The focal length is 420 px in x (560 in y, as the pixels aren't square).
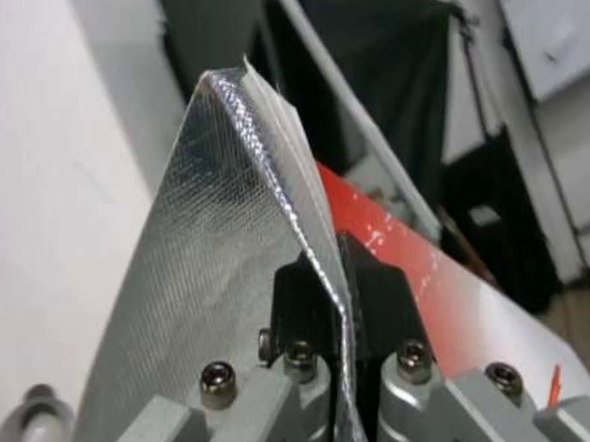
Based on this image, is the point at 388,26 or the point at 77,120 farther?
the point at 388,26

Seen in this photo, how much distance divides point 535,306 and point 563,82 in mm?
994

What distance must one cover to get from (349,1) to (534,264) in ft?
6.368

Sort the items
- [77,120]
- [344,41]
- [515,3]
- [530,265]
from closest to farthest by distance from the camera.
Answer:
[77,120], [344,41], [515,3], [530,265]

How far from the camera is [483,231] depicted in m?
2.512

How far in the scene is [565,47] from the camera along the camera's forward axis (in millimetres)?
1972

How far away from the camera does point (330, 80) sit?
3.573 ft

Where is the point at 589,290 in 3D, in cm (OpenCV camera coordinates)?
(168.4, 29.8, 234.5)

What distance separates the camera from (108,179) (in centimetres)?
85.3

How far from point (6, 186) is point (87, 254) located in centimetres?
23.7

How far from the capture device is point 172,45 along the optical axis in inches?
30.44

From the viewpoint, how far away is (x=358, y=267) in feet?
0.402

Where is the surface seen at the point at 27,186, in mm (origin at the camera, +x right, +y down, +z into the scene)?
(-598, -58, 927)

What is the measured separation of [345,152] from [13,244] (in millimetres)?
903

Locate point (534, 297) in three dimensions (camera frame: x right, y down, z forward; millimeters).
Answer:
(1437, 348, 2469)

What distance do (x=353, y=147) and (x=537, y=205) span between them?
1.622m

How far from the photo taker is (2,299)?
1.026 meters

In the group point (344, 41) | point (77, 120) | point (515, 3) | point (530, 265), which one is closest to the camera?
point (77, 120)

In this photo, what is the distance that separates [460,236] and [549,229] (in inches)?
19.31

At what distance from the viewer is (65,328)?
3.181 feet

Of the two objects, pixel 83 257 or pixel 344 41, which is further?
pixel 344 41

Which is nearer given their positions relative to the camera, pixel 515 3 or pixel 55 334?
pixel 55 334

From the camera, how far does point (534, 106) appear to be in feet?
6.777
